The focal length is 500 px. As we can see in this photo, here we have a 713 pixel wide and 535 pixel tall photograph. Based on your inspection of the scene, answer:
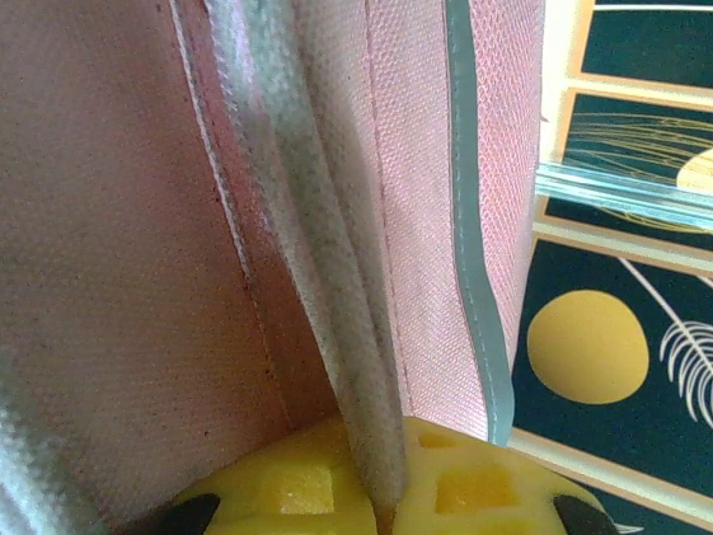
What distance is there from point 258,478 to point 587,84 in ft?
2.170

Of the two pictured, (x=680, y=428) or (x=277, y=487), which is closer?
(x=277, y=487)

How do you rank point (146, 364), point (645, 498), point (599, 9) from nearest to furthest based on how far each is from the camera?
point (146, 364), point (599, 9), point (645, 498)

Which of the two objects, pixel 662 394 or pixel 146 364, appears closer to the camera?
pixel 146 364

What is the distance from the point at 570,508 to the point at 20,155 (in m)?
0.075

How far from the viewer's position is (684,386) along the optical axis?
735 mm

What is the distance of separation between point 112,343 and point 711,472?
874 millimetres

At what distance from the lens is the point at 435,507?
0.205 ft

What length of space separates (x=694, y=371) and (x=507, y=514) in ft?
2.756

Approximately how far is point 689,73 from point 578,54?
0.115 m

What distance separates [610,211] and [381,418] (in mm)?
861

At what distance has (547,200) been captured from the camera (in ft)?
2.797

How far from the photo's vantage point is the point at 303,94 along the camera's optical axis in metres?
0.061

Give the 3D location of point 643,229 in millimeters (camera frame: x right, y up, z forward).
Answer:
(464, 62, 799)

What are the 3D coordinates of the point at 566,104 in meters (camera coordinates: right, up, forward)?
(0.280, 0.217, 0.658)

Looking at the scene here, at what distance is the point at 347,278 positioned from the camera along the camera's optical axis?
0.216ft

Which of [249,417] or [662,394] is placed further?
[662,394]

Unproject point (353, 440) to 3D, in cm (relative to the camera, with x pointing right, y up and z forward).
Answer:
(0.0, -2.4, 7.1)

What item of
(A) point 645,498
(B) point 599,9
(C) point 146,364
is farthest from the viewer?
(A) point 645,498

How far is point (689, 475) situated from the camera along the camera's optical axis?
2.318 feet

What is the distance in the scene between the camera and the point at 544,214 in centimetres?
84.9

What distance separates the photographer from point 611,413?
0.753m

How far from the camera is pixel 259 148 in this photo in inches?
2.45
